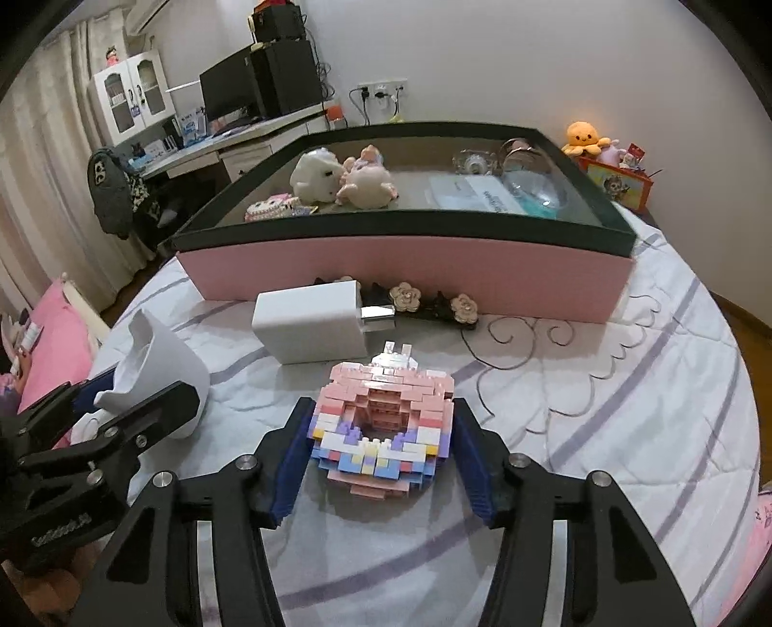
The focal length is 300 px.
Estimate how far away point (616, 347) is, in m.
0.124
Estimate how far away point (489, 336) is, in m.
0.144
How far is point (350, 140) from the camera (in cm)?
29.5
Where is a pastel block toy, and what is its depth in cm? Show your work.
Location: (381, 423)
Opposite edges: (315, 410), (451, 431)
Apparent span = √((451 - 315)² + (431 - 410)²) = 138 px
Physical span ≈ 4.8 cm
Distance = focal length × physical span / apparent span = 300 × 4.8 / 138 = 10.4 cm
